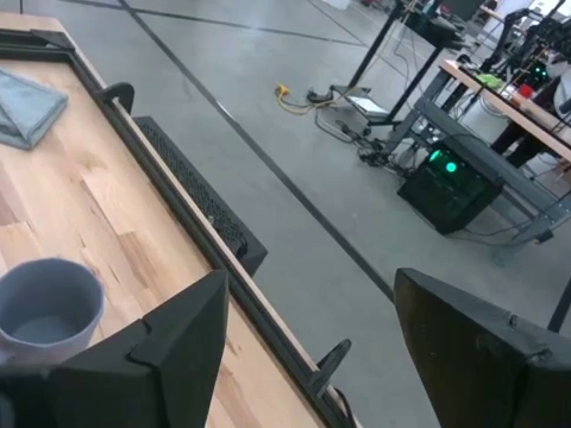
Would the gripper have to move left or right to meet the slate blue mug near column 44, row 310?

left

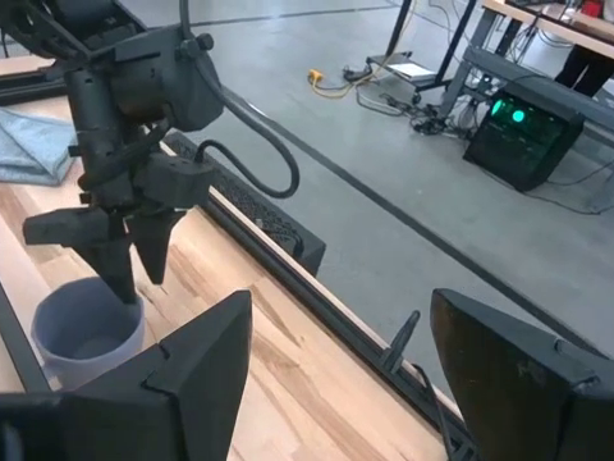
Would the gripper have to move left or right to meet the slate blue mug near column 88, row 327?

left

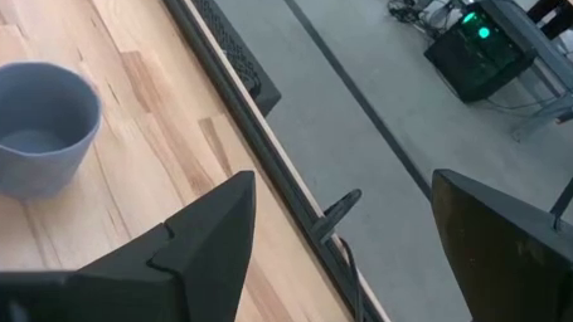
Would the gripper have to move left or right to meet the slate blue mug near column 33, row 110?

left

